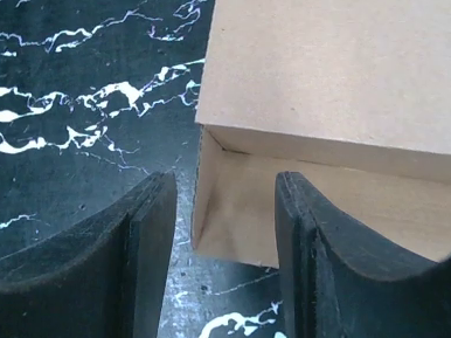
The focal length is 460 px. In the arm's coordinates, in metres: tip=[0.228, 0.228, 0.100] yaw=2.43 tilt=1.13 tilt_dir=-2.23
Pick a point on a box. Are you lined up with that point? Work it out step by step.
Box: at (414, 49)
Going straight down, the gripper lands at: (242, 203)
Gap right in the picture ≈ 0.071 m
Gap up in the picture ≈ 0.053 m
Picture right, in the arm's axes = (cos(yaw), sin(yaw)) = (cos(2.43), sin(2.43)) = (-0.757, 0.653)
Picture up, in the arm's axes = (-sin(yaw), cos(yaw)) = (-0.653, -0.757)
Move = gap right · picture right + gap up · picture up = 0.071 · (-0.757, 0.653) + 0.053 · (-0.653, -0.757) = (-0.088, 0.006) m
Goal = tip + move = (0.228, 0.228) + (-0.088, 0.006) = (0.140, 0.234) m
Distance to move = √((-0.088)² + 0.006²) = 0.088 m
Lined up (within 0.02 m)? 0.088 ≥ 0.02, so no
